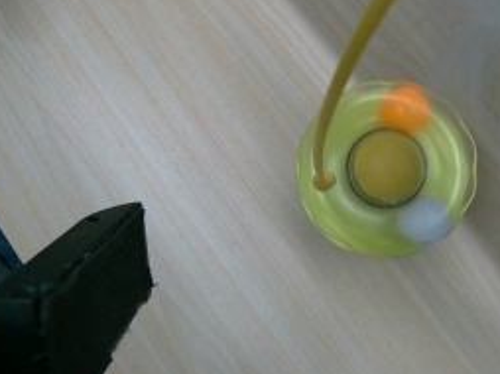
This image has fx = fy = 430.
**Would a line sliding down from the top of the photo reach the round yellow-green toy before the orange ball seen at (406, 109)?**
No.

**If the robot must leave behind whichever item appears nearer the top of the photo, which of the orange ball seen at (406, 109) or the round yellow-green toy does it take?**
The round yellow-green toy.

